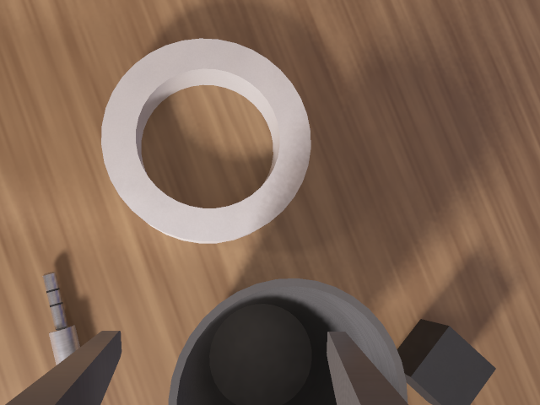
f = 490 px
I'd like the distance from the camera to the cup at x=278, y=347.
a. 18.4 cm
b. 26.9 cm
b

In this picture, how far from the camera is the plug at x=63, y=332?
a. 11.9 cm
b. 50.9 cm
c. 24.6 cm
c

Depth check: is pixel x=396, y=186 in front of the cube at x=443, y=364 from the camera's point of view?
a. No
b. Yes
a

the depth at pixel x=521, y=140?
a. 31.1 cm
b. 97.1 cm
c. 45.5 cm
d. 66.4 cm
a

